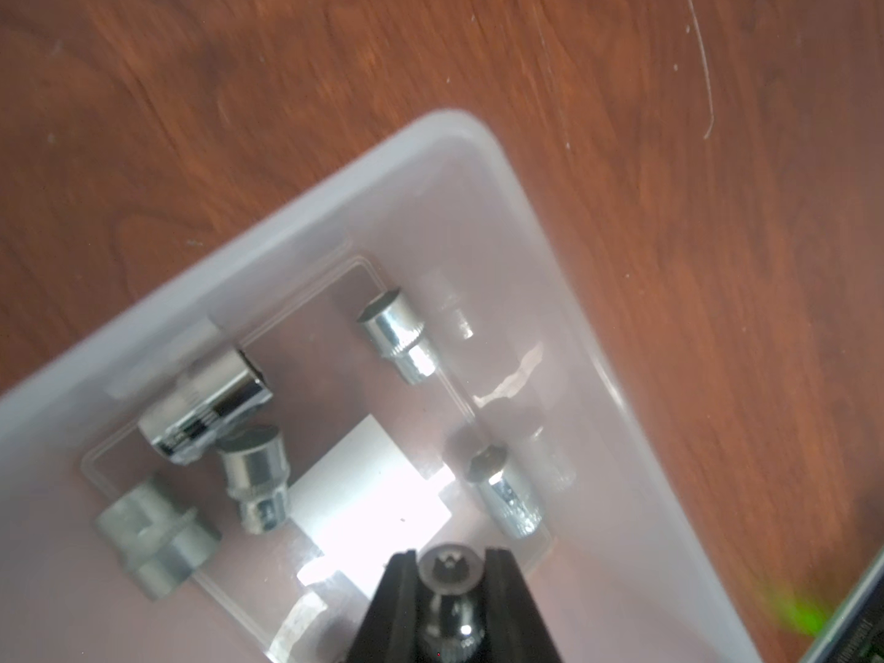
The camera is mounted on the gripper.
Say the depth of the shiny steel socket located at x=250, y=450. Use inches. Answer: 4 in
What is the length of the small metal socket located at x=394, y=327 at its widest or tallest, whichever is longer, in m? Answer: 0.03 m
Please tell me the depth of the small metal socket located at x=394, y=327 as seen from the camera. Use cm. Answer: 12 cm
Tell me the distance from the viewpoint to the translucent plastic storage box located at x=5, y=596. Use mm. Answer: 98 mm
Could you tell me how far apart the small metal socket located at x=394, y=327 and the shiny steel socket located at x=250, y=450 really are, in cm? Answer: 5 cm
